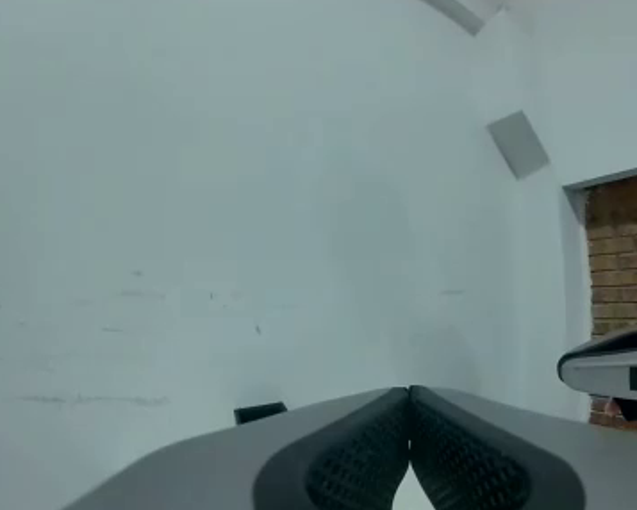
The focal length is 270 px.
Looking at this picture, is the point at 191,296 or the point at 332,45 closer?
the point at 191,296

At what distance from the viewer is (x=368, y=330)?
22.59 inches

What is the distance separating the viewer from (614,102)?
47.0 cm

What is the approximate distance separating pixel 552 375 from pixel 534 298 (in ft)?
0.958

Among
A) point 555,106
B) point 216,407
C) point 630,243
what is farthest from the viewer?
point 555,106

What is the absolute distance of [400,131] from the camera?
65.1 cm

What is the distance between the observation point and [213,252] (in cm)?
49.5

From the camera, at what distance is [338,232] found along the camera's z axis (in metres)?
0.573

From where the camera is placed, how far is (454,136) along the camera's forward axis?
0.720 metres

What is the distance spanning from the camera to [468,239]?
699mm

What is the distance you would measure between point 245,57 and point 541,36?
46.76 inches

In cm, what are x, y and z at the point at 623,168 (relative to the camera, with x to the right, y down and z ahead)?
(93.0, -29.9, 47.3)

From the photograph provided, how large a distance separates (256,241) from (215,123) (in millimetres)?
242

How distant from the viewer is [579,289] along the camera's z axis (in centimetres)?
66.3

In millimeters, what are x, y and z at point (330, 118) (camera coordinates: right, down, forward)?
(16, -310, 588)

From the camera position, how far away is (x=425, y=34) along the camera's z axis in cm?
72.4

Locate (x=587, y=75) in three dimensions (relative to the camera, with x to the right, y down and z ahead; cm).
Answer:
(90.8, -69.2, 54.4)

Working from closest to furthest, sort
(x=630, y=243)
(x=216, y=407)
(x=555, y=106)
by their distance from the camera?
(x=216, y=407)
(x=630, y=243)
(x=555, y=106)

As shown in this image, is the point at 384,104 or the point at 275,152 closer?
the point at 275,152

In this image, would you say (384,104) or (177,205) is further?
(384,104)

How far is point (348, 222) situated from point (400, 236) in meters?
0.138

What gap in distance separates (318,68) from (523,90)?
0.703m

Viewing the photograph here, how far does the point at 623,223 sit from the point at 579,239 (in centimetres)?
18.4
